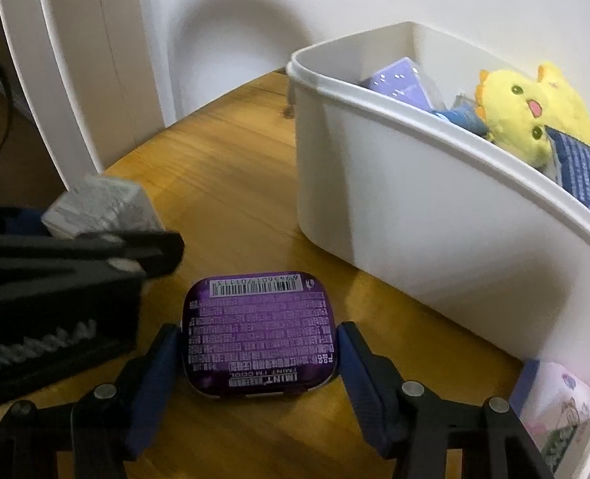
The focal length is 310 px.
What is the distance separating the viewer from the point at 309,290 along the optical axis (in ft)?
0.38

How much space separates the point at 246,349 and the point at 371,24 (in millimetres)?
312

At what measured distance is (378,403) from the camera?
0.07m

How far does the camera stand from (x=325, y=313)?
11.3 centimetres

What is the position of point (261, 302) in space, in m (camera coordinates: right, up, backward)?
(-0.012, -0.023, -0.112)

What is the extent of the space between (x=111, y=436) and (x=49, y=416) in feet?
0.07

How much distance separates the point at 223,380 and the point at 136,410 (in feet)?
0.13

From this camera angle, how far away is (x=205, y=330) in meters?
0.10

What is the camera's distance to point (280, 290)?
115 millimetres

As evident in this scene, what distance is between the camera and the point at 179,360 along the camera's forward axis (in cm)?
10.4

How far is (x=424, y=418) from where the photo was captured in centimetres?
6.1

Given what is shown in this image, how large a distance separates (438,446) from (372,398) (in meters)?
0.03

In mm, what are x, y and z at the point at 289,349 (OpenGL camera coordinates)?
(-1, -38, -105)

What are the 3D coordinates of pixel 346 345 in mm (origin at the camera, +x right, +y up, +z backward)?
(18, -36, -102)

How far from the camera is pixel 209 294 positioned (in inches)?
4.39

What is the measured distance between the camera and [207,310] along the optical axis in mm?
108

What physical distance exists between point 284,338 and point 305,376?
1.6 centimetres
